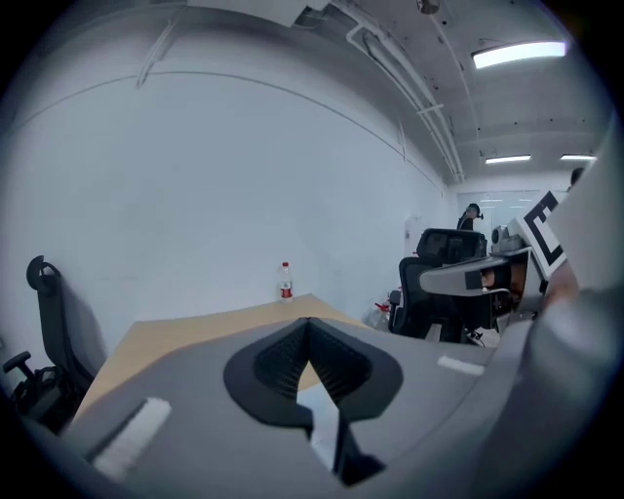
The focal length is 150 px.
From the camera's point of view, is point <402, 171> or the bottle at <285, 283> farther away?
Point <402, 171>.
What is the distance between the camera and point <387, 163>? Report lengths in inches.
53.8 in.
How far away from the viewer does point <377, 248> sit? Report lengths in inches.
51.8 in.
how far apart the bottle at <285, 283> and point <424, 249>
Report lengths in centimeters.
76.1 cm.
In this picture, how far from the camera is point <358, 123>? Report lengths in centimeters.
109.7 cm.
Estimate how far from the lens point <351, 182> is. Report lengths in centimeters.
107.2 cm.
